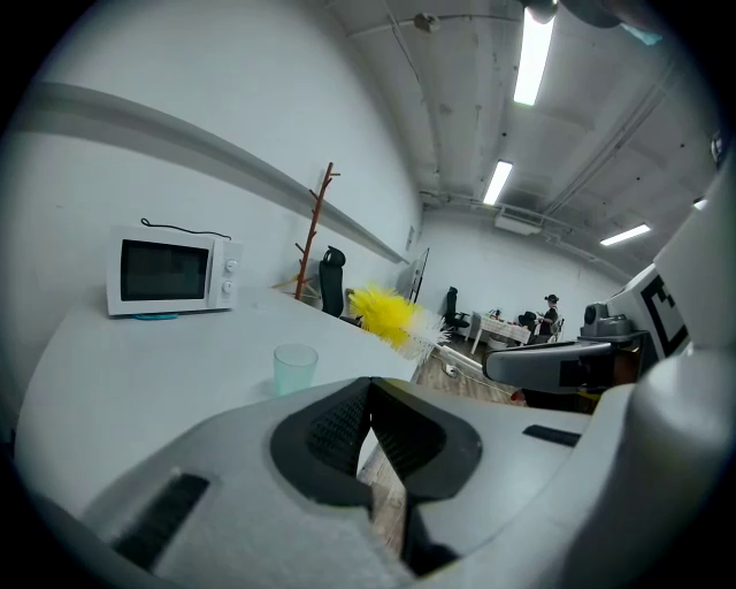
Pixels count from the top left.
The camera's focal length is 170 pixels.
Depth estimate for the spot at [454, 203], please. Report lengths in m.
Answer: 3.314 m
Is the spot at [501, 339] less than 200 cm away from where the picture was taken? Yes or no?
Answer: No
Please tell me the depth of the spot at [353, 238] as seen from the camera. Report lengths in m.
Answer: 1.989 m
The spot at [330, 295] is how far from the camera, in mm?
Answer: 1422 mm
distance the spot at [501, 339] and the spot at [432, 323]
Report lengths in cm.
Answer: 363.8 cm
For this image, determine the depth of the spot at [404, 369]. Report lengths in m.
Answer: 0.493 m
